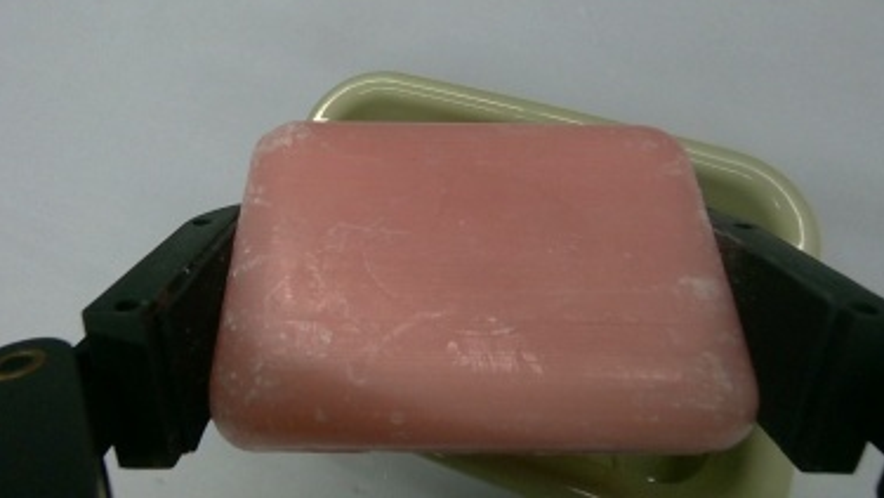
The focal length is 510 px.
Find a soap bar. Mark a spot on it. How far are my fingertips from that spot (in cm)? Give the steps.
Where the fingertips would meet: pixel (461, 254), depth ≈ 11.2 cm
Soap bar: pixel (479, 305), depth ≈ 7.0 cm
Forward = object depth - fingertip depth = 7.0 - 11.2 = -4.2 cm
Right of the fingertips ≈ -0.1 cm
Down from the fingertips ≈ 0.4 cm
Distance = sqrt(forward^2 + right^2 + down^2) = sqrt((-4.2)^2 + (-0.1)^2 + 0.4^2) = 4.2 cm
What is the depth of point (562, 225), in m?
0.077
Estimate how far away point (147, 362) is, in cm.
6.5
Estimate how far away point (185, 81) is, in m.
0.185
